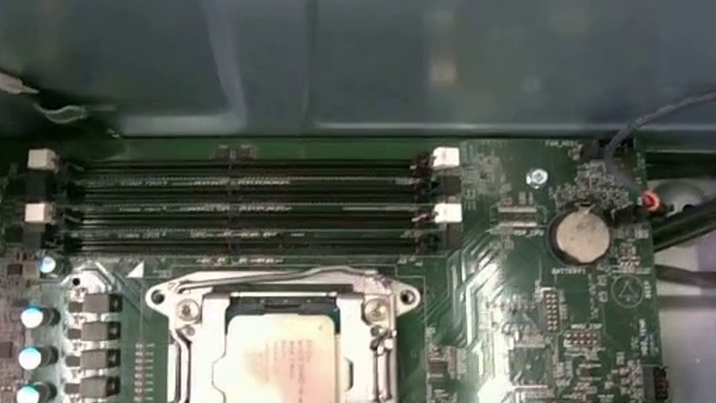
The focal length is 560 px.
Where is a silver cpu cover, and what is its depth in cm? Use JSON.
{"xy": [282, 357], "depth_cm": 20.0}
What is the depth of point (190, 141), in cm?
21.9
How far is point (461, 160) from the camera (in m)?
0.218
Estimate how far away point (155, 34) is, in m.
0.151
